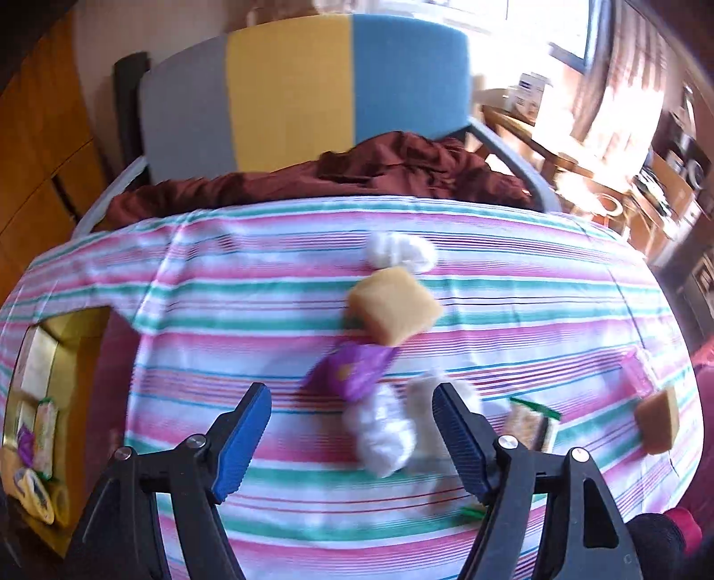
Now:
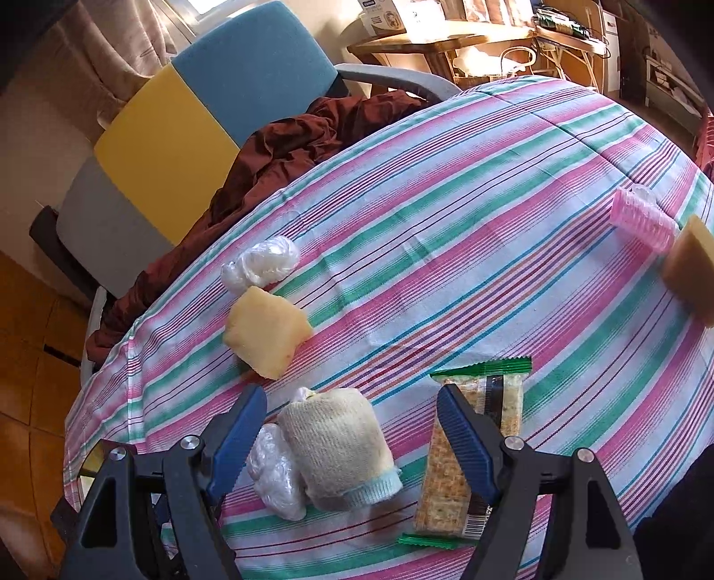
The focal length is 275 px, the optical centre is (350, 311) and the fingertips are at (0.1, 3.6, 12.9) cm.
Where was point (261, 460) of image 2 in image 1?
[381, 414]
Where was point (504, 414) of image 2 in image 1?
[545, 440]
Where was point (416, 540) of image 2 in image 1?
[473, 513]
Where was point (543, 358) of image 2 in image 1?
[565, 418]
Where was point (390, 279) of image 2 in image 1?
[493, 323]
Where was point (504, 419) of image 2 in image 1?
[544, 443]
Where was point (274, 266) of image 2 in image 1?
[414, 260]
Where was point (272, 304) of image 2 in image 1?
[421, 292]
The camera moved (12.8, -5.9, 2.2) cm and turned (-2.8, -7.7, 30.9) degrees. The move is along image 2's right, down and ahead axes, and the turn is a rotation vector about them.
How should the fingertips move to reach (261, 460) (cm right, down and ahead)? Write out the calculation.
Same point in image 1: (381, 414)
Lens distortion: too large to triangulate
Estimated depth ≈ 14.8 cm
Right of the camera ≈ -5.6 cm
Down from the camera ≈ 9.3 cm
From the fingertips = (right, down, depth) − fingertips = (-5.6, 9.3, 14.8) − (0.1, 3.6, 12.9) = (-5.7, 5.7, 1.9) cm
Is that point where the fingertips would close? no
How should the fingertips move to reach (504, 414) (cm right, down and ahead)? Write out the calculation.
Same point in image 1: (545, 440)
Lens distortion: too large to triangulate
Estimated depth ≈ 11.8 cm
Right of the camera ≈ 7.9 cm
Down from the camera ≈ 5.3 cm
From the fingertips = (right, down, depth) − fingertips = (7.9, 5.3, 11.8) − (0.1, 3.6, 12.9) = (7.8, 1.7, -1.1) cm
Is that point where the fingertips would close? no
